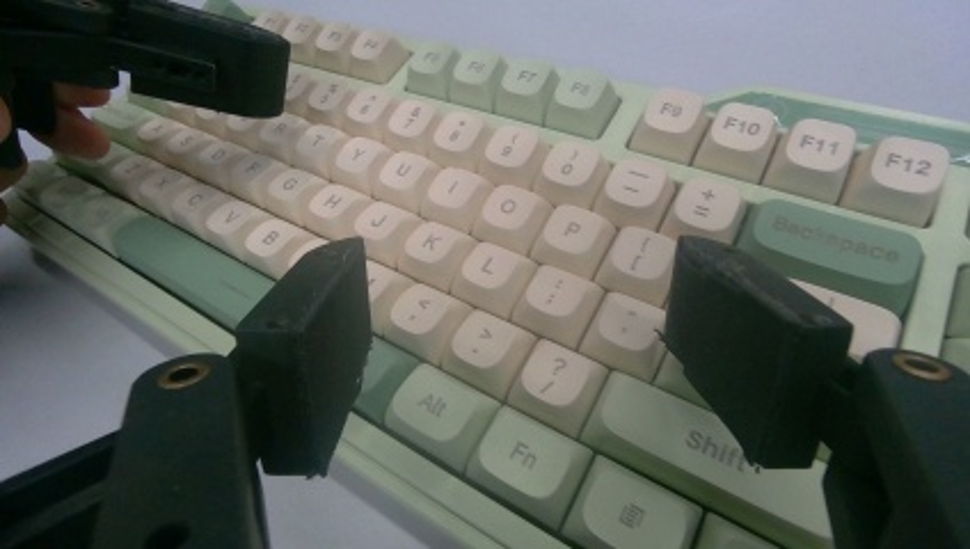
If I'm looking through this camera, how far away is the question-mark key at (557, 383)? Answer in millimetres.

~108 millimetres

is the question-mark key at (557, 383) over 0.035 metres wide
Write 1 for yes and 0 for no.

0

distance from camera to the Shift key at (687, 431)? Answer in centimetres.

~9.9 centimetres

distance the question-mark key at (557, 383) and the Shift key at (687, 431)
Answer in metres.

~0.027 metres

